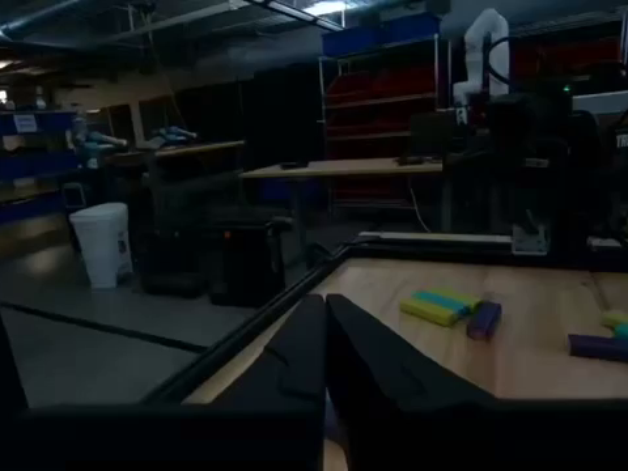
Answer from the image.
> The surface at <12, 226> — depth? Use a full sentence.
The surface at <12, 226> has a depth from the camera of 411.9 cm.
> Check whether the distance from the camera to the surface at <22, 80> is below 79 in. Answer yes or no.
No.
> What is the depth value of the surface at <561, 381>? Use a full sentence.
In camera coordinates, the surface at <561, 381> has a depth of 40.9 cm.
